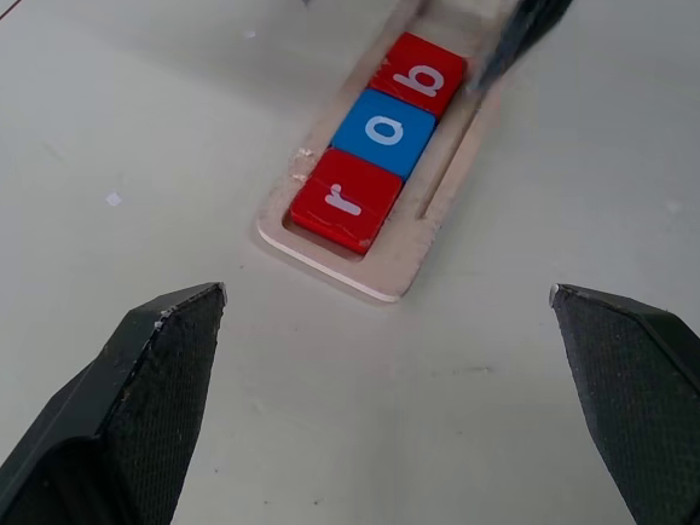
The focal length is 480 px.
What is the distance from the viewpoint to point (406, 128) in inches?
7.01

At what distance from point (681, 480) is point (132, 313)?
83 mm

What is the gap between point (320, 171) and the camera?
0.169 metres

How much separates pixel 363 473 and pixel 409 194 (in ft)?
0.305

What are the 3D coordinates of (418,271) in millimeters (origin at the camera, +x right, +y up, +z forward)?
(23, -3, 160)

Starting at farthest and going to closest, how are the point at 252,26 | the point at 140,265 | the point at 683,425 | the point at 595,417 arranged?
1. the point at 252,26
2. the point at 140,265
3. the point at 595,417
4. the point at 683,425

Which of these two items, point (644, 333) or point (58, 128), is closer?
point (644, 333)

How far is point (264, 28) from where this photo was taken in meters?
0.201

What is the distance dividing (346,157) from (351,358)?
7.2 cm

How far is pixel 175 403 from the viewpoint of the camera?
7.4 centimetres

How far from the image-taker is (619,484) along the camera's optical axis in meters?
0.078

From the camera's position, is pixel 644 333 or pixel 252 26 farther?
pixel 252 26

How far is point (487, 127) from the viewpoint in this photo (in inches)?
7.13

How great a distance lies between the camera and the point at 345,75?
0.193 metres

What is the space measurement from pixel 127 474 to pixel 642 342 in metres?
0.075

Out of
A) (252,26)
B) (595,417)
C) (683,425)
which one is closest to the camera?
(683,425)

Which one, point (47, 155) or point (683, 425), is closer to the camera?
point (683, 425)

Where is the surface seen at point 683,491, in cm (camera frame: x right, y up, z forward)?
(4.5, -3.1, 6.3)

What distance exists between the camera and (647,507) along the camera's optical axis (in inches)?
2.79

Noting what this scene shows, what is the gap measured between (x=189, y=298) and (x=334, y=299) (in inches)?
3.00

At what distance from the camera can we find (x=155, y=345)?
0.068 m

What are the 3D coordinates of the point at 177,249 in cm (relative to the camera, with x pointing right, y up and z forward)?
(-5.8, 0.4, 16.0)

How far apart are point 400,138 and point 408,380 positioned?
0.287 feet
